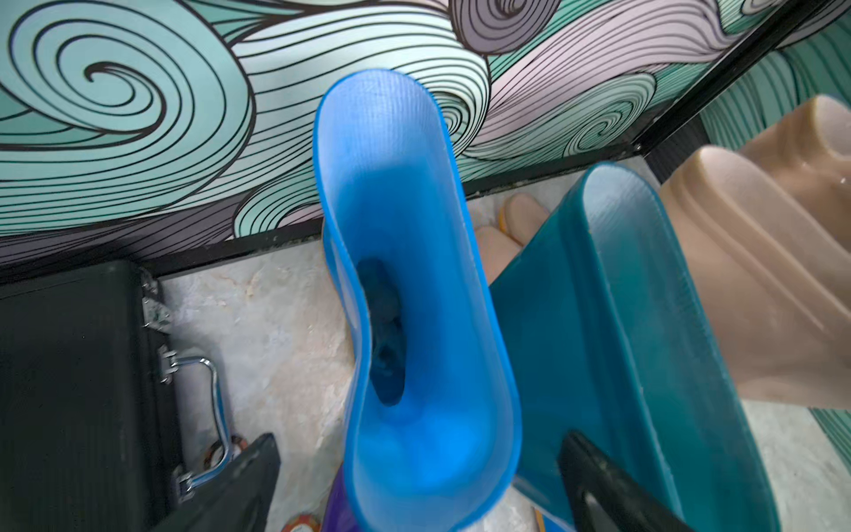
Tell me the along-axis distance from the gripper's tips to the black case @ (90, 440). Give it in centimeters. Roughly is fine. Something like 9 centimeters.
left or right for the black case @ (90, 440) Left!
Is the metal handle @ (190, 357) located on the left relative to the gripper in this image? yes
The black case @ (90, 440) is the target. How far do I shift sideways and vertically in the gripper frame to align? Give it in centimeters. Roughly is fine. The gripper should go 26 centimeters left and 13 centimeters down.
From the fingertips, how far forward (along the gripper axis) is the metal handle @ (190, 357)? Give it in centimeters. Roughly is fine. 17 centimeters forward.
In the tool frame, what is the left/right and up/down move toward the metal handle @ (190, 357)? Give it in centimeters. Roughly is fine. You'd move 23 centimeters left and 12 centimeters down.
